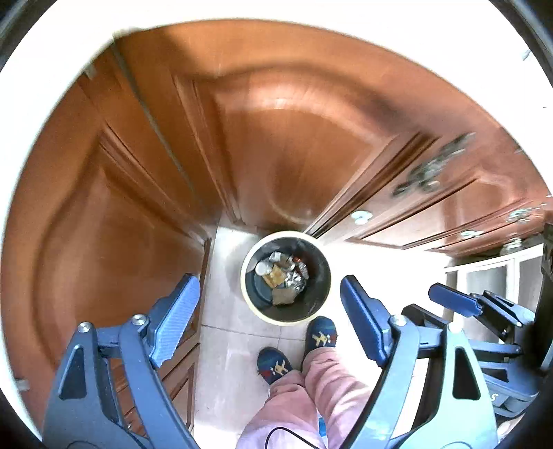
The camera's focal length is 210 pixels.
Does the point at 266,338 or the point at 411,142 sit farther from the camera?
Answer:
The point at 266,338.
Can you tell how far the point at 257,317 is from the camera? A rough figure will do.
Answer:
68 cm.
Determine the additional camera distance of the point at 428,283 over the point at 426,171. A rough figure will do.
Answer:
53 cm.
